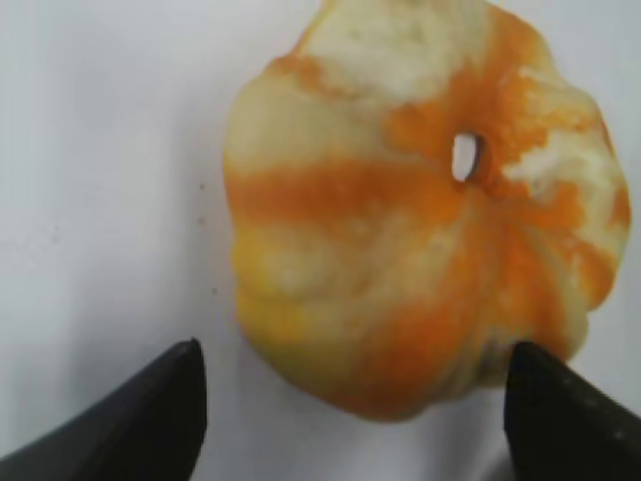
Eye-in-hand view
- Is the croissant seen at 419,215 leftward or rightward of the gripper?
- I'd say right.
